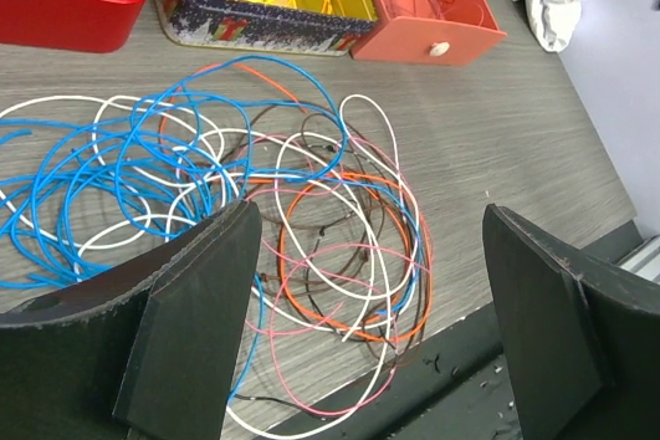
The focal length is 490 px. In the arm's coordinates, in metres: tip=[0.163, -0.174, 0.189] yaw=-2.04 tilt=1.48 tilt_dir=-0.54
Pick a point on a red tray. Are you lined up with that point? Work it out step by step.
Red tray: pixel (34, 6)
Where the gripper would land if lowered straight down: (174, 331)
Gap right in the picture ≈ -0.119 m
Gap up in the picture ≈ 0.142 m
Picture right, in the arm's axes = (cos(yaw), sin(yaw)) = (cos(-2.04), sin(-2.04)) = (-0.452, -0.892)
Picture up, in the arm's axes = (-sin(yaw), cos(yaw)) = (0.892, -0.452)
Move = gap right × picture right + gap up × picture up = -0.119 × (-0.452, -0.892) + 0.142 × (0.892, -0.452) = (0.180, 0.042) m
Goal = tip + move = (0.163, -0.174) + (0.180, 0.042) = (0.343, -0.132) m
Length of the move = √(0.180² + 0.042²) = 0.185 m
Lined up (within 0.02 m)? 0.185 ≥ 0.02, so no
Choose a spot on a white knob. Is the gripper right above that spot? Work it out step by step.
White knob: pixel (439, 49)
Where the gripper would land if lowered straight down: (174, 331)
Gap right in the picture ≈ 0.188 m
Gap up in the picture ≈ 0.298 m
Picture right, in the arm's axes = (cos(yaw), sin(yaw)) = (cos(-2.04), sin(-2.04)) = (-0.452, -0.892)
Picture up, in the arm's axes = (-sin(yaw), cos(yaw)) = (0.892, -0.452)
Move = gap right × picture right + gap up × picture up = 0.188 × (-0.452, -0.892) + 0.298 × (0.892, -0.452) = (0.181, -0.302) m
Goal = tip + move = (0.163, -0.174) + (0.181, -0.302) = (0.344, -0.476) m
Length of the move = √(0.181² + (-0.302)²) = 0.352 m
Lined up (within 0.02 m)? 0.352 ≥ 0.02, so no
